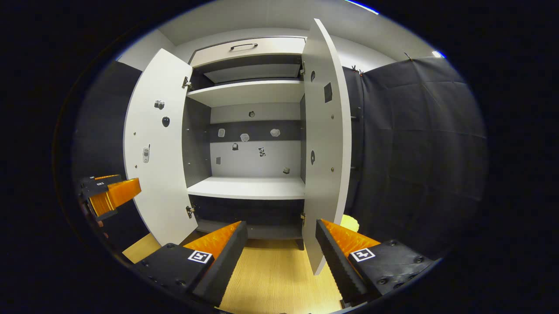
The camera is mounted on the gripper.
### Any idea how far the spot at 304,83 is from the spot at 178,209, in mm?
About 688 millimeters

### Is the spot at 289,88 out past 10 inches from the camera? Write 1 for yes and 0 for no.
1

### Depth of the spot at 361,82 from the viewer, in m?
About 0.922 meters

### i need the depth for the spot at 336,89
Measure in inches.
About 7.0 inches

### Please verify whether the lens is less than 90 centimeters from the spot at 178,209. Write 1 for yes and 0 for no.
1

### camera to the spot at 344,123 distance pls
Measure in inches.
About 6.9 inches

